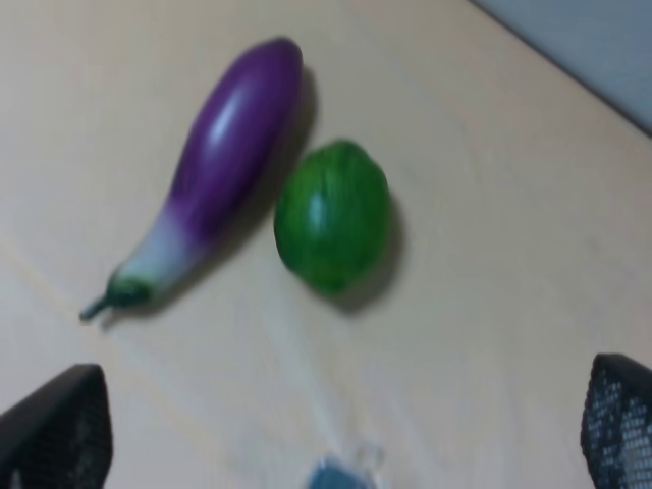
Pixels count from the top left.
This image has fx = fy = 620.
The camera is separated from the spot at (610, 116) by 15 in.
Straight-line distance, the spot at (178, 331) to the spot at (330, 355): 4 in.
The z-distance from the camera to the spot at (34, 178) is 15 in.
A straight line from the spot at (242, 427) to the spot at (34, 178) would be 8 in long.
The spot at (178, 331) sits 15 in from the camera.
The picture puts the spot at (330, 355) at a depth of 14 in.
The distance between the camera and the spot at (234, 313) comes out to 15 in.
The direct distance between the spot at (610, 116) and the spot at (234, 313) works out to 10 in.
